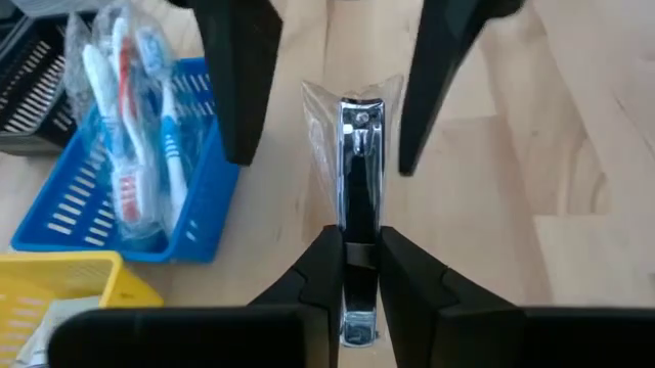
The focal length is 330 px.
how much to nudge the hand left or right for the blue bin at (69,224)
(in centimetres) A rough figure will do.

19 centimeters to the left

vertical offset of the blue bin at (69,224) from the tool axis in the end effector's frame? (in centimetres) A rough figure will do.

4 centimeters down

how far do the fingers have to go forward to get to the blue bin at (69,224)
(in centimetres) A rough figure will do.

10 centimeters

